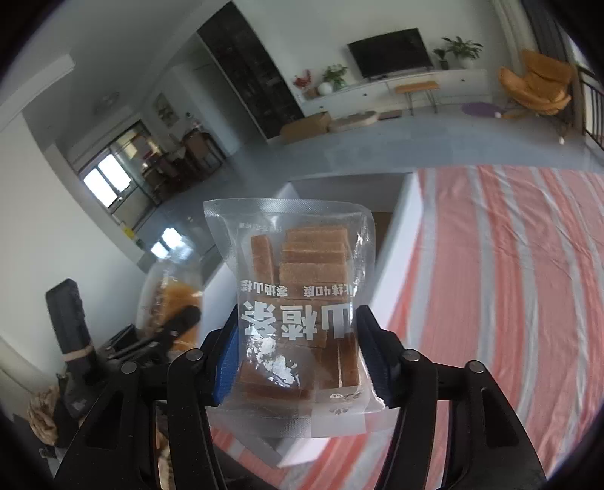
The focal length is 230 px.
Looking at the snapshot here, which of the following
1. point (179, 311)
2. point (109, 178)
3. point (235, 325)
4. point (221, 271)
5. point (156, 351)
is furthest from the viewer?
point (109, 178)

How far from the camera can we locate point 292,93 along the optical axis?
2555 millimetres

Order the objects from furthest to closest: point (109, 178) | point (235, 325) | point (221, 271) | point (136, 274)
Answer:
point (109, 178) → point (136, 274) → point (221, 271) → point (235, 325)

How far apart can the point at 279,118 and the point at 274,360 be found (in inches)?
134.88

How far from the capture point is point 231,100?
3.68 meters

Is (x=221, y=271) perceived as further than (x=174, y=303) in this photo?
Yes

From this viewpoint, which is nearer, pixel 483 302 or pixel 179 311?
pixel 179 311

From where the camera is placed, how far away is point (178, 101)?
319.4 centimetres

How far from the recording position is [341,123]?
2.41 m

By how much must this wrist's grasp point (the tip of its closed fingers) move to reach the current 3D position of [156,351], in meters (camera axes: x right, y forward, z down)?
(-0.119, 0.023, 0.048)

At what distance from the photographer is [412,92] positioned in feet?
6.16

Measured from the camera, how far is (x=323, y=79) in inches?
92.78

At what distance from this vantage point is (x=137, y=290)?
1.54 m

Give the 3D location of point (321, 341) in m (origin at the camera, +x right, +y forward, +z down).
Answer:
(0.011, 0.106, 0.045)

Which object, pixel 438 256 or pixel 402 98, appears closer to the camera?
pixel 438 256

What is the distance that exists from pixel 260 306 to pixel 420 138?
6.821 feet

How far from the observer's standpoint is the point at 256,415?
0.10 meters

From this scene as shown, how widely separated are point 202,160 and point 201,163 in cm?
5.1

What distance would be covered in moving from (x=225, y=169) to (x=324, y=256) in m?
3.94

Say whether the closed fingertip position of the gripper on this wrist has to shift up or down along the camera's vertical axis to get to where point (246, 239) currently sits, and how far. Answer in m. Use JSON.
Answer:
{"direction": "up", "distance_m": 0.042}

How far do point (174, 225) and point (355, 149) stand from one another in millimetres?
2572

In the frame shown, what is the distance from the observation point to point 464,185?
404 millimetres

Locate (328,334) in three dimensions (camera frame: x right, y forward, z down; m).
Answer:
(0.015, 0.107, 0.041)

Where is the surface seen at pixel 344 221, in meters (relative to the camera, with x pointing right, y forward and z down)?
(0.026, 0.132, -0.016)

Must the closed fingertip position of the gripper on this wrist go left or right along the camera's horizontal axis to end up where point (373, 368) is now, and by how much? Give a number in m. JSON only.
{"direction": "right", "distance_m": 0.029}

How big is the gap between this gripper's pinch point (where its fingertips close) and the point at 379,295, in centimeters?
17.0

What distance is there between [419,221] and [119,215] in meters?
4.89
